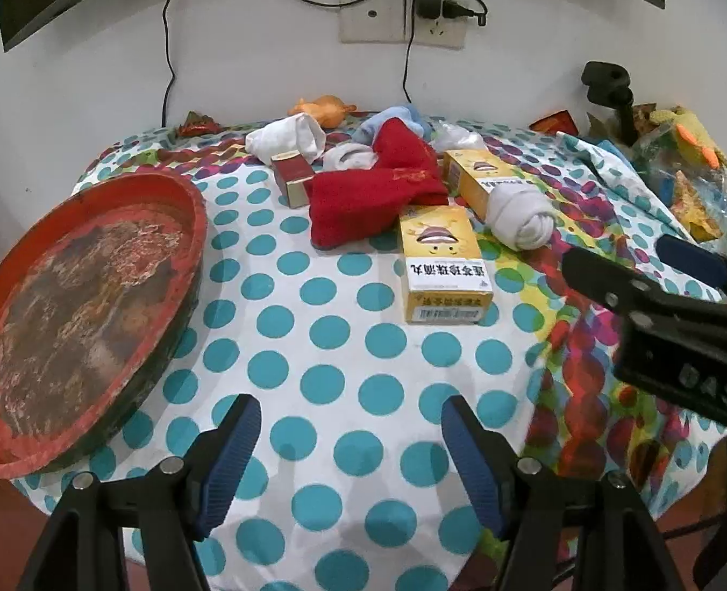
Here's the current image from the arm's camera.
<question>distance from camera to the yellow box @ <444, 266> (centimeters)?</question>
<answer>19.4</answer>
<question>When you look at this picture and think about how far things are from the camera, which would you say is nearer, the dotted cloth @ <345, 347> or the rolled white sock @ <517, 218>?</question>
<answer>dotted cloth</answer>
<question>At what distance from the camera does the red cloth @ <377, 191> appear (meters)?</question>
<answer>0.216</answer>
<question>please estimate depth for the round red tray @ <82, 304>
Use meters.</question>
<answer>0.211</answer>
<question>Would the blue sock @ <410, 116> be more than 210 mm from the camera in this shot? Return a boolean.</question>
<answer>True</answer>
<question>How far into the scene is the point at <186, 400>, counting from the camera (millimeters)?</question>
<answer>166</answer>
